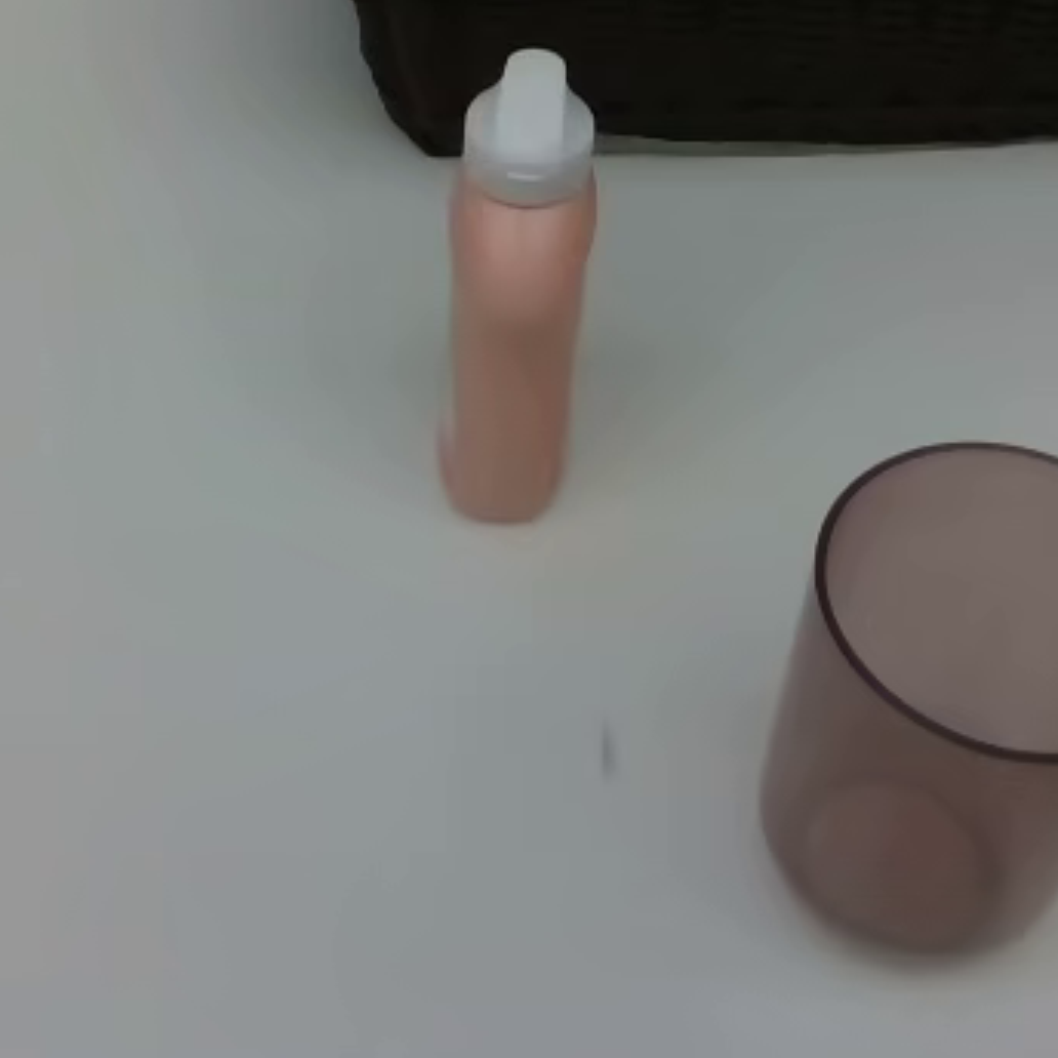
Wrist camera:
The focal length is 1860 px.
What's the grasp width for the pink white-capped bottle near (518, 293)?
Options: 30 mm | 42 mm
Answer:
30 mm
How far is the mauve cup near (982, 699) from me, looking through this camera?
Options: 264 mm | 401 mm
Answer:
401 mm
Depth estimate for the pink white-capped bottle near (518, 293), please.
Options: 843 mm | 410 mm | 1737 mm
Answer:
410 mm
